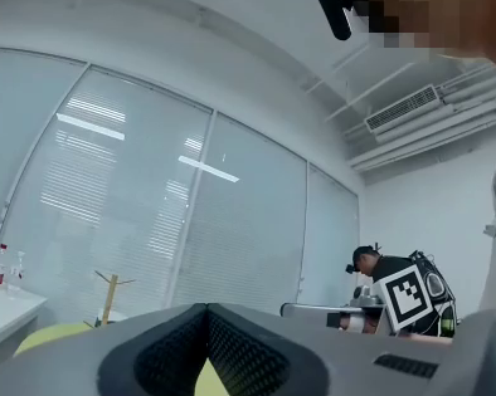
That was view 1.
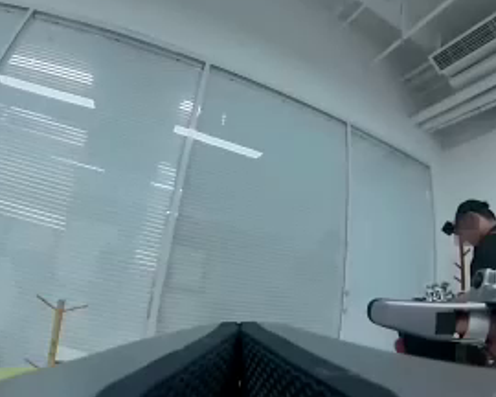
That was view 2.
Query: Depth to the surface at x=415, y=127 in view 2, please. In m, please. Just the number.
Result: 2.40
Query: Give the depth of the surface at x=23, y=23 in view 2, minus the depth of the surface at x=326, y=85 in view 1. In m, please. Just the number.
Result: -1.26
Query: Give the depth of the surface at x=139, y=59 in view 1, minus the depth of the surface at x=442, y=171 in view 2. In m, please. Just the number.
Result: -1.22
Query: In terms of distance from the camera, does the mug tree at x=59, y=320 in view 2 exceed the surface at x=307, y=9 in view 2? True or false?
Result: False
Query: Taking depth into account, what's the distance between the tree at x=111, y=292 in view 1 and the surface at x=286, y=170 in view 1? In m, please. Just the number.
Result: 1.66
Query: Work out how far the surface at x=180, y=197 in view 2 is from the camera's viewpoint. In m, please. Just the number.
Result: 1.31
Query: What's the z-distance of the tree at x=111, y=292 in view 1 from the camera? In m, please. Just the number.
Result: 0.49
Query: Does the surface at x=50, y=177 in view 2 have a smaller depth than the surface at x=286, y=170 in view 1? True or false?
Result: True
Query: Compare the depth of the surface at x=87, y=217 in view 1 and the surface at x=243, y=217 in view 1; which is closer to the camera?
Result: surface at x=87, y=217 in view 1
